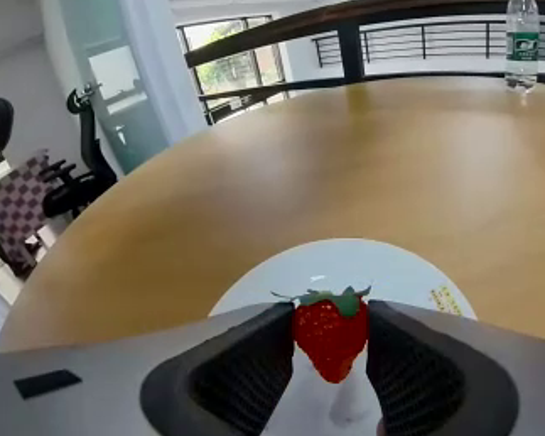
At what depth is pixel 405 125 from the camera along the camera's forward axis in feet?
1.036

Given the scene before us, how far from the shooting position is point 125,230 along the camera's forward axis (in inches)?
12.46

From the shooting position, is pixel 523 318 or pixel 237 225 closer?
pixel 523 318

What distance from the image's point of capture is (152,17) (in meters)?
0.864

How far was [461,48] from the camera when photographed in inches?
166.64

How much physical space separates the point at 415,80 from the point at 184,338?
705 mm

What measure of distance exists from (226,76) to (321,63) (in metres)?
2.976

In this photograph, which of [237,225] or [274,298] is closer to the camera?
[274,298]

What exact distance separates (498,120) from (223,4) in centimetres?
602.1

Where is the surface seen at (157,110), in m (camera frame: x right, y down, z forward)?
(-0.536, -0.461, 1.072)

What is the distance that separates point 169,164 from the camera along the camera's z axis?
1.552 ft

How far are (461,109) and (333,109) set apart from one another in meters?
0.252

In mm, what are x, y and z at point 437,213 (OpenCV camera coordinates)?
(131, 0, 175)

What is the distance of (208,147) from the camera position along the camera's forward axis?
48.7 cm

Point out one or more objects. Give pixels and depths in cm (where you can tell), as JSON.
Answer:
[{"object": "water bottle", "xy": [520, 31]}, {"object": "red strawberry", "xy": [329, 337], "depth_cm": 10.9}]

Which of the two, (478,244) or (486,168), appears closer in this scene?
(478,244)

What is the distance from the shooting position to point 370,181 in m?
0.239

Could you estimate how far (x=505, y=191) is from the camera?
0.527ft
